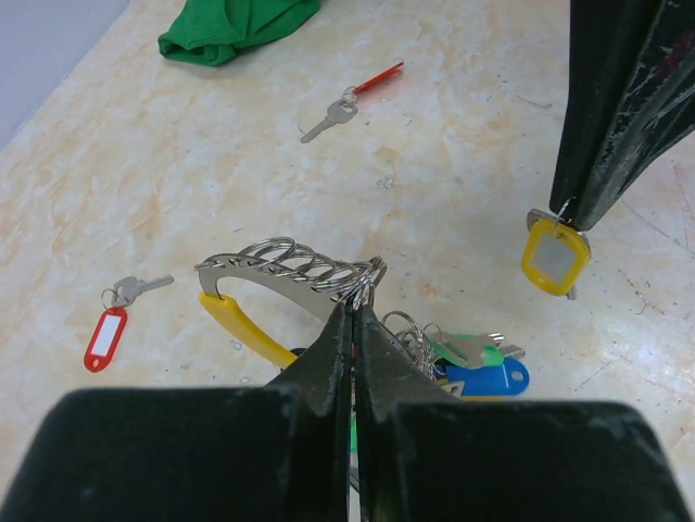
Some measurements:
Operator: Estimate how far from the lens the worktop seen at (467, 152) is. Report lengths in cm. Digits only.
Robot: 30.3
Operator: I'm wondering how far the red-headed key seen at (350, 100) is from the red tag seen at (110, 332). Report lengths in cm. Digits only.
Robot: 26.1
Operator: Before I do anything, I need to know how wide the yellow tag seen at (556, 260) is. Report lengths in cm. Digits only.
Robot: 2.1
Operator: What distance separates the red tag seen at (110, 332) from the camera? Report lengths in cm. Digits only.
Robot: 31.2
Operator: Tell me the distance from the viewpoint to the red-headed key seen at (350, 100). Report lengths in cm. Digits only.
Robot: 35.3
